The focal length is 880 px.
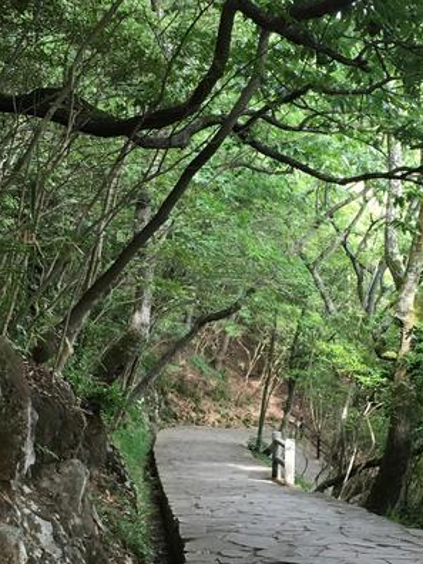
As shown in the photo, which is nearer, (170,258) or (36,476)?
(36,476)

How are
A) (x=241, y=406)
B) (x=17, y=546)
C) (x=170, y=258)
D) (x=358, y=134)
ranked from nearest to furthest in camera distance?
(x=17, y=546)
(x=358, y=134)
(x=170, y=258)
(x=241, y=406)

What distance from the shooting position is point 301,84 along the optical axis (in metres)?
8.00

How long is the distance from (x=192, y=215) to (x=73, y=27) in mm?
6351

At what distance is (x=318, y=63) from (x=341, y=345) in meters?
6.89

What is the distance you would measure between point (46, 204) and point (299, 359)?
10686mm

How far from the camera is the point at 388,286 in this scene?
1967cm

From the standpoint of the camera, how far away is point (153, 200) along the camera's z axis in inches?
464

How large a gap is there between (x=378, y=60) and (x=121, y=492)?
482 cm

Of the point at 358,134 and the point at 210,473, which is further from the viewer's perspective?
the point at 210,473

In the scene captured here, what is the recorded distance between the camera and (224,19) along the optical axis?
7.08 meters

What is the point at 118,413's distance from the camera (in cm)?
1166

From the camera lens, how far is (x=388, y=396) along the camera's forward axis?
503 inches

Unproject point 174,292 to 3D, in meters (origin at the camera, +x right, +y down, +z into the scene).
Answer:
(-0.54, 0.18, 13.32)

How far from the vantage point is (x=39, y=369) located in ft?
20.7

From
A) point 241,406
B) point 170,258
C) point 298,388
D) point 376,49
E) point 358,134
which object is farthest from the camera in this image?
point 241,406

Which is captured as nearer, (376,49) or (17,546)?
(17,546)

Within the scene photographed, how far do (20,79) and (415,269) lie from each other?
7.74m

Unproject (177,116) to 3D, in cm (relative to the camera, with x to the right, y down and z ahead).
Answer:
(-27, -134, 740)

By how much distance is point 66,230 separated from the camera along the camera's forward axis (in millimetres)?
9238

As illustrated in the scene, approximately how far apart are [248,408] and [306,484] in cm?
1286

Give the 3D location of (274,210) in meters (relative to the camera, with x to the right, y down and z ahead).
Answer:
(1.15, -1.29, 16.26)

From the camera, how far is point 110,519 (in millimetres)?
7216
